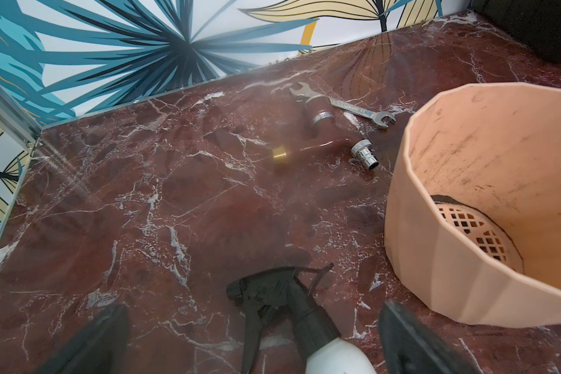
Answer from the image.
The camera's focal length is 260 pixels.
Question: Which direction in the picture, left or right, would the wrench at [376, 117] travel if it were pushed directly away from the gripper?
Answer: right

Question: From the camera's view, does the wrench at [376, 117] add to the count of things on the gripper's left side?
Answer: no

